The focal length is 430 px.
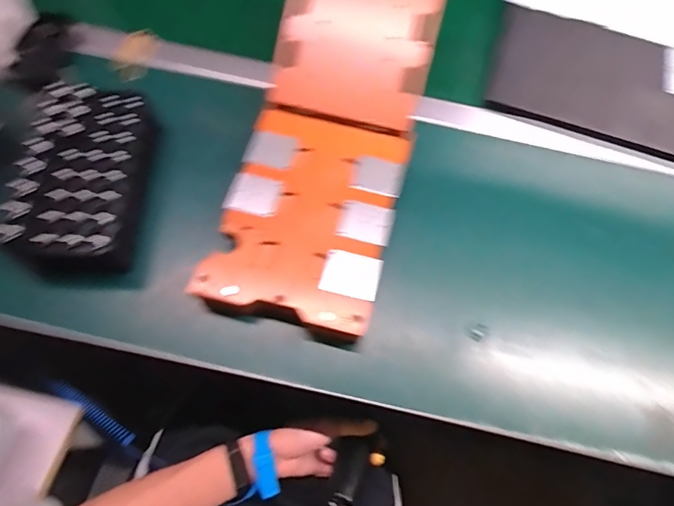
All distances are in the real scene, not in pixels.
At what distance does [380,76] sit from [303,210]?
0.592ft

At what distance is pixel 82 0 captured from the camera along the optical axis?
81.7cm

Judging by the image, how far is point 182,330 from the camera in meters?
0.45

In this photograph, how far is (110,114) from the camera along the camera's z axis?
0.46m

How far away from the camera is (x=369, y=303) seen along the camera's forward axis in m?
0.41

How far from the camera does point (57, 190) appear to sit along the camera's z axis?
0.43 m

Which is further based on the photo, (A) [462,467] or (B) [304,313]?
(A) [462,467]

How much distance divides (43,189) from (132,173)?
79mm

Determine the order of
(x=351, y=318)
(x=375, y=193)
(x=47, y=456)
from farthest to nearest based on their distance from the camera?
(x=47, y=456)
(x=375, y=193)
(x=351, y=318)

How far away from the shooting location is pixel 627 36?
59.3 centimetres

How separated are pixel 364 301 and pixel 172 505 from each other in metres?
0.30

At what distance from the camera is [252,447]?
0.51 metres

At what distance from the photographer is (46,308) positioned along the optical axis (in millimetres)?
437

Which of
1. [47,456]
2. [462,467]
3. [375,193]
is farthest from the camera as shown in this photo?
[462,467]

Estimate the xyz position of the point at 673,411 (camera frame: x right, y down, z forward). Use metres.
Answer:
(0.353, 0.166, 0.440)

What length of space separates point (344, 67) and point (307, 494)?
0.51 metres

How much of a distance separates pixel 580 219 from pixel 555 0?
0.34 meters

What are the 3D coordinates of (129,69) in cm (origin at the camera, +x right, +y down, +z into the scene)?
(-27.2, -24.2, 57.2)

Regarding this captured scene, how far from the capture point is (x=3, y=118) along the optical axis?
467 mm

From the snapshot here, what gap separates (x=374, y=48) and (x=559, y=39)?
294 mm

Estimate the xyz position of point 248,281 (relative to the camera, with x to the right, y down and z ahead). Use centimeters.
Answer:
(-8.6, 2.7, 42.4)

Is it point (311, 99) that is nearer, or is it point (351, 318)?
point (351, 318)

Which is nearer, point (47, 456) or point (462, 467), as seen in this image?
point (47, 456)
